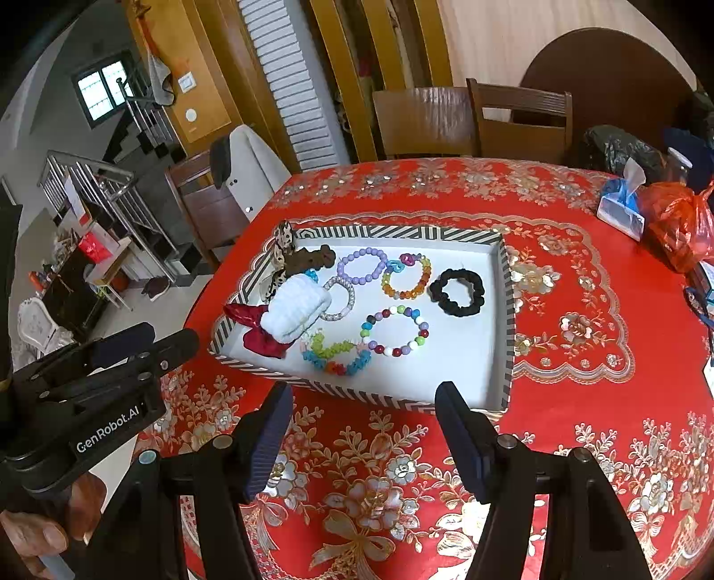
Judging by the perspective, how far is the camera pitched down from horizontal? About 46 degrees
